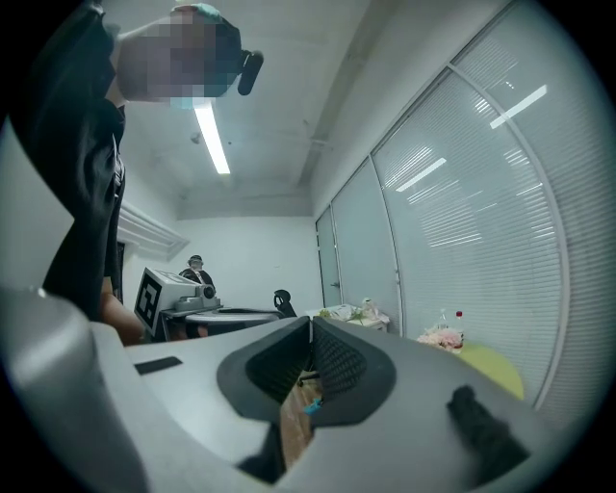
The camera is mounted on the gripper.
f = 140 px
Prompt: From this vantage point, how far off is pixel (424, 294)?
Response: Close to 86.6 cm.

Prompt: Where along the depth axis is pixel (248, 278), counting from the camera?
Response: About 281.8 cm from the camera.

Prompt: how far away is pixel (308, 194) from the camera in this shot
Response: Roughly 344.4 cm from the viewpoint.

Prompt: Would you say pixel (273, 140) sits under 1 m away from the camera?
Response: No.

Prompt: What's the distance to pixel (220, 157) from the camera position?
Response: The camera is 164.0 cm from pixel (220, 157).

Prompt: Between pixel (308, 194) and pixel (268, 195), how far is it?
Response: Estimated: 97.7 cm.

